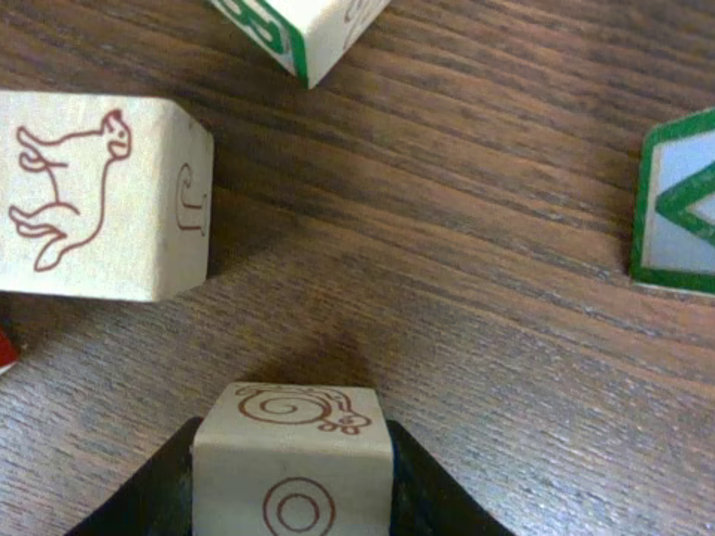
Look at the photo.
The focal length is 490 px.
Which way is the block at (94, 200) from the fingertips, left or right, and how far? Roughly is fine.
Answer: About 1 inch to the left, I think.
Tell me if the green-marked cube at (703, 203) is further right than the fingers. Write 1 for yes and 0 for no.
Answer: 1
